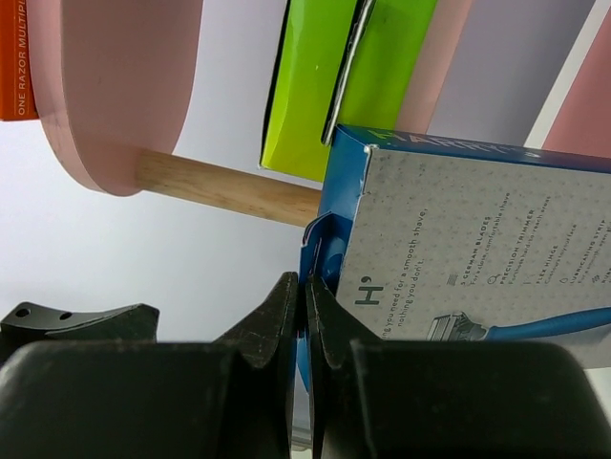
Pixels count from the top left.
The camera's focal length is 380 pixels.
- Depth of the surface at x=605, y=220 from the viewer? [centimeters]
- The camera is 15.6 centimeters from the surface at x=605, y=220.
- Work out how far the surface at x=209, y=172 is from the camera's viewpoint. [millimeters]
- Close to 268 millimeters.
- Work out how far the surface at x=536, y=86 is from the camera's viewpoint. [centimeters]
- The depth is 42.7 centimeters.
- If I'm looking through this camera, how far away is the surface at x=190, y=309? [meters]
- Around 0.617 meters.
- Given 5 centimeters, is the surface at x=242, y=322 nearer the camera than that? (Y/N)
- N
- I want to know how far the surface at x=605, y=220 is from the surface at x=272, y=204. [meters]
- Straight line: 0.185 meters.
